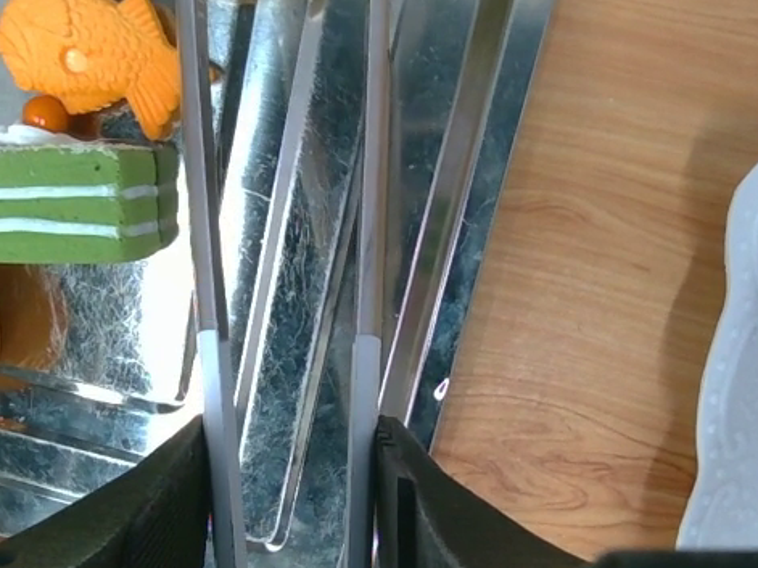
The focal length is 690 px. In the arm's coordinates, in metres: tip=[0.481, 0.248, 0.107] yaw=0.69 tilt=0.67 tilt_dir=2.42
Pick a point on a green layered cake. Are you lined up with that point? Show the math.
Green layered cake: at (68, 203)
Where the gripper would land if lowered vertically: (340, 350)
Error right in the picture ~ -0.076 m
Error up in the picture ~ 0.048 m
Picture right, in the arm's axes = (cos(yaw), sin(yaw)) = (cos(0.69), sin(0.69)) = (0.771, 0.637)
Picture up, in the arm's axes = (-sin(yaw), cos(yaw)) = (-0.637, 0.771)
Move = error right * picture right + error up * picture up = -0.076 * (0.771, 0.637) + 0.048 * (-0.637, 0.771) = (-0.089, -0.011) m
Goal = tip + move = (0.481, 0.248) + (-0.089, -0.011) = (0.392, 0.237) m
Distance to move = sqrt((-0.089)**2 + (-0.011)**2) = 0.090 m
Lined up (within 0.02 m)? 0.090 >= 0.02, so no
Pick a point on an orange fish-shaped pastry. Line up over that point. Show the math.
Orange fish-shaped pastry: at (87, 50)
Where the gripper would land if lowered vertically: (340, 350)
Error right in the picture ~ -0.071 m
Error up in the picture ~ 0.091 m
Picture right, in the arm's axes = (cos(yaw), sin(yaw)) = (cos(0.69), sin(0.69)) = (0.771, 0.637)
Picture up, in the arm's axes = (-sin(yaw), cos(yaw)) = (-0.637, 0.771)
Move = error right * picture right + error up * picture up = -0.071 * (0.771, 0.637) + 0.091 * (-0.637, 0.771) = (-0.113, 0.025) m
Goal = tip + move = (0.481, 0.248) + (-0.113, 0.025) = (0.368, 0.273) m
Distance to move = sqrt((-0.113)**2 + 0.025**2) = 0.116 m
Lined up before the move (within 0.02 m)? 0.116 >= 0.02, so no
